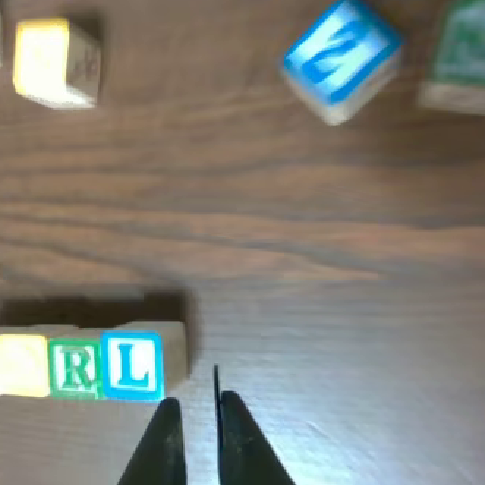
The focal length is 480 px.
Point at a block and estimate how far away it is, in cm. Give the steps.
Position in the image: (59, 56)
Edge pixels: (15, 63), (100, 63)
Apparent size = 100 - 15 = 85 px
Actual size: about 4.1 cm
Depth = focal length * actual size / apparent size = 480 * 4.1 / 85 = 23.2 cm
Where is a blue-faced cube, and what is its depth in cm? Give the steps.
Position in the image: (342, 59)
Edge pixels: (310, 27), (375, 93)
Apparent size = sqrt((375 - 310)^2 + (93 - 27)^2) = 93 px
Actual size: about 3.6 cm
Depth = focal length * actual size / apparent size = 480 * 3.6 / 93 = 18.6 cm
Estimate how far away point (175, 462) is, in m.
0.073
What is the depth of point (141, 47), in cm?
24.0
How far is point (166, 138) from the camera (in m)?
0.236
